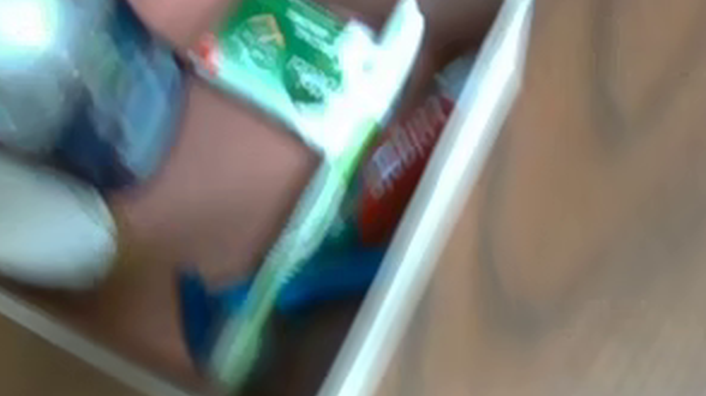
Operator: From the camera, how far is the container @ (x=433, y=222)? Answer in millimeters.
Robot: 304 millimeters
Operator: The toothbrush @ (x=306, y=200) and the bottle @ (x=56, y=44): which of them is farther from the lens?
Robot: The toothbrush
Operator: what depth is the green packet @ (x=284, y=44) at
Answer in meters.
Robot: 0.366 meters
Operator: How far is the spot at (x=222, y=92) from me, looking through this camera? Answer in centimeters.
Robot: 39.5 centimeters
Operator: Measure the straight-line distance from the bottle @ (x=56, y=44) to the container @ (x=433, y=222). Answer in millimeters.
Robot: 158 millimeters
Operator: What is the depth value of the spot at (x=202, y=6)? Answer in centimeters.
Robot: 40.8 centimeters
